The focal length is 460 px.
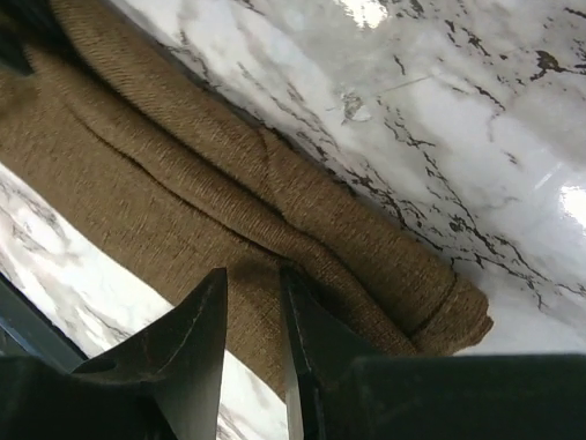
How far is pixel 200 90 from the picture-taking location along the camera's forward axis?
0.435 feet

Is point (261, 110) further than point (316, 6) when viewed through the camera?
Yes

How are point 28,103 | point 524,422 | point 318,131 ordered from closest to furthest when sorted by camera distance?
1. point 524,422
2. point 318,131
3. point 28,103

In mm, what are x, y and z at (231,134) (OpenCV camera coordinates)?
(-18, -25, 130)

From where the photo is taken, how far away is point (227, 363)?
21.7 centimetres

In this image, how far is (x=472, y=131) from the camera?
10.6 cm

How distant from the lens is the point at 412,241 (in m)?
0.126

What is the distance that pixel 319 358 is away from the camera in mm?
78

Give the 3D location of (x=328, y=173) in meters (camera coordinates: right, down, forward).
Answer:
(0.010, -0.013, 0.131)

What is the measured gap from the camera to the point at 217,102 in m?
0.135

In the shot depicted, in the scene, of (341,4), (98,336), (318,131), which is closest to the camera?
(341,4)

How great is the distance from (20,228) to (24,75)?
0.139 meters

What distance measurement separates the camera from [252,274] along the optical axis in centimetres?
15.0

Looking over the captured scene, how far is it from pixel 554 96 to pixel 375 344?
2.99 inches

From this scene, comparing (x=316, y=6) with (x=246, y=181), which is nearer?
(x=316, y=6)

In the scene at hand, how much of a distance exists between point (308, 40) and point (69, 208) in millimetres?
120

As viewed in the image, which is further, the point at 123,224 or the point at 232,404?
the point at 232,404

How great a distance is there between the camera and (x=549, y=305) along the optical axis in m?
0.120

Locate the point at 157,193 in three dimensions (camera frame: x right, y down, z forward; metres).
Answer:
(-0.046, -0.009, 0.154)

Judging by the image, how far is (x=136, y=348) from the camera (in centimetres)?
8.3

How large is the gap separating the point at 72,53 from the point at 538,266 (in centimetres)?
14.9

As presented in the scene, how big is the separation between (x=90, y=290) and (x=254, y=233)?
0.154m

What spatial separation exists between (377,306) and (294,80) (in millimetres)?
66
